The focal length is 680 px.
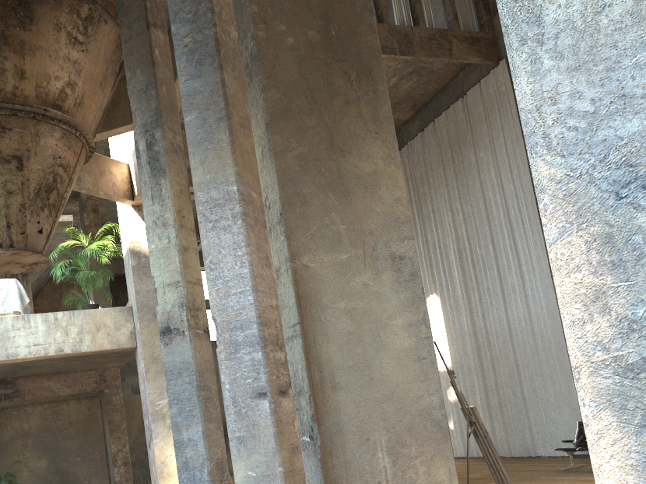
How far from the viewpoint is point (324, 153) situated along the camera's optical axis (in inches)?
212

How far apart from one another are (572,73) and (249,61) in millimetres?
4277

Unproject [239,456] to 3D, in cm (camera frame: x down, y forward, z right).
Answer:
(125, 387, -49)

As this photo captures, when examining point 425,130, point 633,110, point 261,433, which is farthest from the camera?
point 425,130

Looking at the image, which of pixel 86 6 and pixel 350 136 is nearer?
pixel 350 136

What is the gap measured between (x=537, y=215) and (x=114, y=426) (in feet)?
38.1

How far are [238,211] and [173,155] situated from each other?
2.26 metres

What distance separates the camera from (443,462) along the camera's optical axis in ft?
16.4

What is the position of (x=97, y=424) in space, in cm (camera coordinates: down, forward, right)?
(702, 2561, -872)

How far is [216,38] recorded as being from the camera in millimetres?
4437

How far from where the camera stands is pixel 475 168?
16515 mm

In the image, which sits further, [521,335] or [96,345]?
[521,335]

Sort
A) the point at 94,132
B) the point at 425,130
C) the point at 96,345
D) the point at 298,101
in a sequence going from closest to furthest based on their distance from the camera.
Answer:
1. the point at 298,101
2. the point at 94,132
3. the point at 96,345
4. the point at 425,130

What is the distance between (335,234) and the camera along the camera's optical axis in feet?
17.1

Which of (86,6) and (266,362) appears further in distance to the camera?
(86,6)

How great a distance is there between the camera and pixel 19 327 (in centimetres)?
1085

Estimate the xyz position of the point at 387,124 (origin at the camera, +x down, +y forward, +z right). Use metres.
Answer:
(-0.94, 5.70, 0.52)

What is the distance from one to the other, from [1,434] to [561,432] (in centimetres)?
1993

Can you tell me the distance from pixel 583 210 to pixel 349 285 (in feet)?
12.0

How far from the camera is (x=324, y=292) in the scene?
199 inches

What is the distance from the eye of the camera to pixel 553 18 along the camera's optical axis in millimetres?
1615

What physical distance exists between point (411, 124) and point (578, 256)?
18.4 m

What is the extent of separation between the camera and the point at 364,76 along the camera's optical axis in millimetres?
5748
